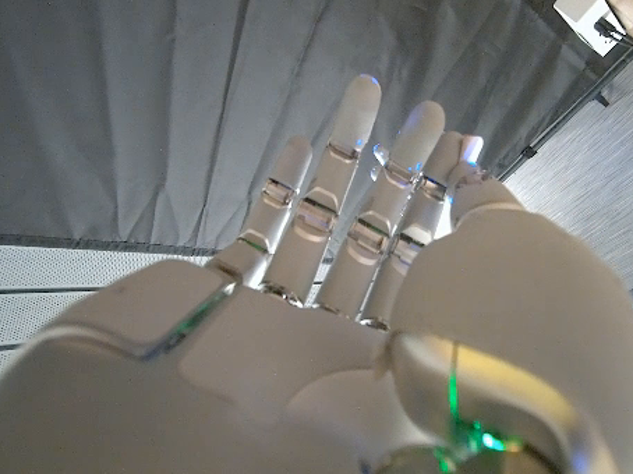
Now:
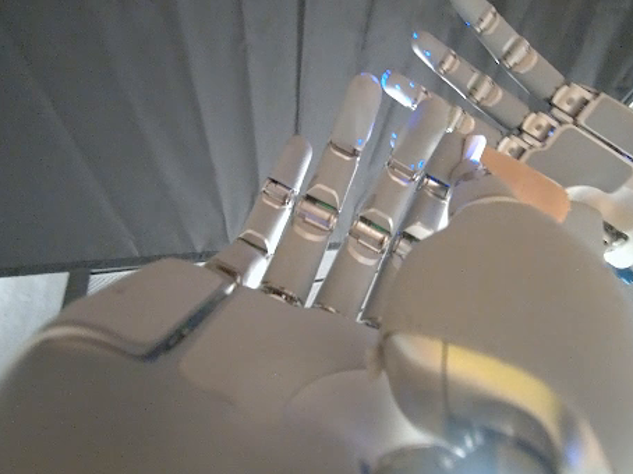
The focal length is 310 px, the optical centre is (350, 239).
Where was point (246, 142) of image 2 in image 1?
[158, 134]
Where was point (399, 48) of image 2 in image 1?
[332, 85]
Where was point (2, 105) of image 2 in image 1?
out of view
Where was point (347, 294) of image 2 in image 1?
moved
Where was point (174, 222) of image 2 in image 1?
[50, 202]
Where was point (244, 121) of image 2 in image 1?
[160, 112]
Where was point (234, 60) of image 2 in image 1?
[158, 48]
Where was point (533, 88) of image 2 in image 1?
hidden
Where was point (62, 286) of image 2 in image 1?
out of view
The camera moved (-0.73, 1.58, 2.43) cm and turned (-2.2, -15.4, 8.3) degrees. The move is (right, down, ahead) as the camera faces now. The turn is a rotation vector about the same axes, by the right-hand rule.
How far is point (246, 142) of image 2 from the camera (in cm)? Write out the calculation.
Match in image 1: (158, 134)
Lens distortion: small, but non-square pixels can throw off triangulation
Depth ≈ 59.5 cm
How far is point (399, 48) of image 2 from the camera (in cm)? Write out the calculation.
Match in image 1: (332, 85)
Lens distortion: small, but non-square pixels can throw off triangulation
Depth ≈ 53.9 cm
